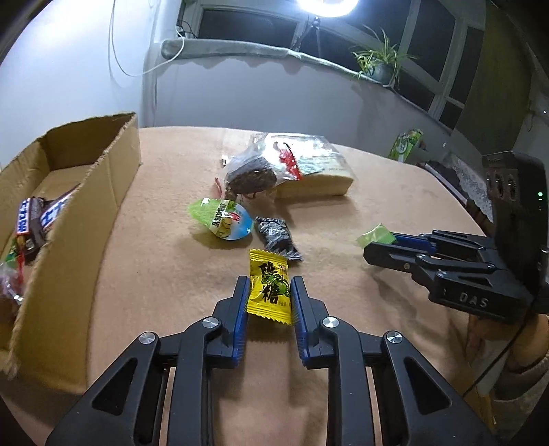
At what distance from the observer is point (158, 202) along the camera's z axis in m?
0.172

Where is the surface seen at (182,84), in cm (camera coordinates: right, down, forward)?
(-29.5, -48.3, 54.4)

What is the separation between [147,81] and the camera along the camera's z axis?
47.9 centimetres

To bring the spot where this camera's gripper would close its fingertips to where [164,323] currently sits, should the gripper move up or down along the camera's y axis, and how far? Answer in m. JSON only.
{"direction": "down", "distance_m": 0.021}

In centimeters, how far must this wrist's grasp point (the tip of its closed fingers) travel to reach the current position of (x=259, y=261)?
1.8

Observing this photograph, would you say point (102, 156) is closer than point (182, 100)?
Yes

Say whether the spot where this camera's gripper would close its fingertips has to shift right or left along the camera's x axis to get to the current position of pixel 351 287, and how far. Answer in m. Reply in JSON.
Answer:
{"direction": "right", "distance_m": 0.064}

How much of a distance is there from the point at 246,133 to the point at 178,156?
133 millimetres

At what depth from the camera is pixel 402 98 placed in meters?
0.689

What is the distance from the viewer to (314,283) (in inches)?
5.80

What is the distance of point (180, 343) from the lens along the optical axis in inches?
2.52

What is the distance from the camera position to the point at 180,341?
0.065m

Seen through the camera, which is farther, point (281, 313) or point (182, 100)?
point (182, 100)

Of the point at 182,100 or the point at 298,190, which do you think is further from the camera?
the point at 182,100

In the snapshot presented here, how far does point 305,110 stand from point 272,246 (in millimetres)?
728

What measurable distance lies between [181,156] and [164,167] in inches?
1.21

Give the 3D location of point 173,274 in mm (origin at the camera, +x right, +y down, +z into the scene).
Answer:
(-64, 31, 128)

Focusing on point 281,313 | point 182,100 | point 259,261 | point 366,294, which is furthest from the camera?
point 182,100

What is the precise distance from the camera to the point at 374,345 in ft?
0.217

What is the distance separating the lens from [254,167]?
167 mm

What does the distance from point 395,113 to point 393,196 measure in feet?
2.545

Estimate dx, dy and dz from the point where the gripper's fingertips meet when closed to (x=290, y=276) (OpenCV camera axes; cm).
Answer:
(1.4, -0.1, 1.7)

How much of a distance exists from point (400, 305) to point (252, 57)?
2.482 feet

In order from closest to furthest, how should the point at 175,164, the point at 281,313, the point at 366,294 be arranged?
the point at 281,313 → the point at 366,294 → the point at 175,164

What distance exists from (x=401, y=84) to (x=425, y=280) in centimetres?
204.3

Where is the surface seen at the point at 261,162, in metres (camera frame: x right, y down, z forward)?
(-0.007, -0.054, 0.168)

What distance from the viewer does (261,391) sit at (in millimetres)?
89
